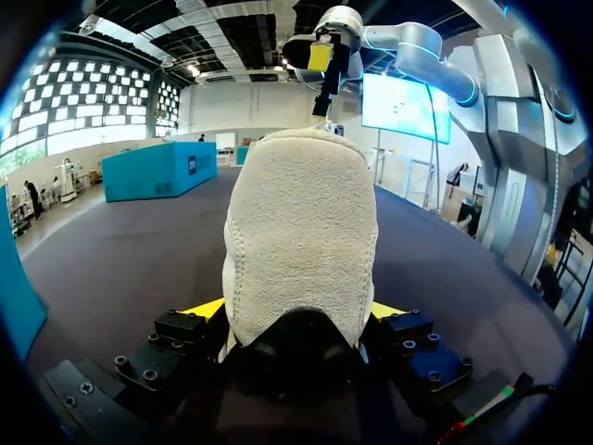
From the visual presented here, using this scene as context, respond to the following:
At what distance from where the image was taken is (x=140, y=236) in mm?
227

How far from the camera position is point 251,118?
570.6 cm

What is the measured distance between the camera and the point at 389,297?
0.155m

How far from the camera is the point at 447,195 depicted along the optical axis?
227.4cm

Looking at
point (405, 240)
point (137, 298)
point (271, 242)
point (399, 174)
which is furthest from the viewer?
point (399, 174)

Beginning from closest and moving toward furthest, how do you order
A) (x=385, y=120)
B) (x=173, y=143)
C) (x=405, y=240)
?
1. (x=405, y=240)
2. (x=173, y=143)
3. (x=385, y=120)

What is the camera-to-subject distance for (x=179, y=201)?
0.391 m

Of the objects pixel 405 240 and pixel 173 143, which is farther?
pixel 173 143

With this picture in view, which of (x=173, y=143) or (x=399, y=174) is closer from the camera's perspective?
(x=173, y=143)

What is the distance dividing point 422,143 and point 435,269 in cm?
350.7

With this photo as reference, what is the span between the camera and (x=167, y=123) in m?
4.742

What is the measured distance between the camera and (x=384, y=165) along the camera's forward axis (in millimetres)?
3842

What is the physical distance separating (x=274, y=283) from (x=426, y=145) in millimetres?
3618

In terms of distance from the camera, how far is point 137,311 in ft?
0.369

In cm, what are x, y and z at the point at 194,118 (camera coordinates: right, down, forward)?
(-351.2, -378.4, 539.4)

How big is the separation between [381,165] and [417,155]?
3.899ft

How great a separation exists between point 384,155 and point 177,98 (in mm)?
6731

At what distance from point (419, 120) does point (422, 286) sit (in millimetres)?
2135

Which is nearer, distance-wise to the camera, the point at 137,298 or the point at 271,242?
the point at 271,242

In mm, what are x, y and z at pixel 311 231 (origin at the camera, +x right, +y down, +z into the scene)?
(5, 1, 54)

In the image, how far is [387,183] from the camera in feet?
12.372

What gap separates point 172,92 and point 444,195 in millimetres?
7821

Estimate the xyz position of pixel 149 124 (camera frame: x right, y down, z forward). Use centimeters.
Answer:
(-430.6, -302.9, 400.7)
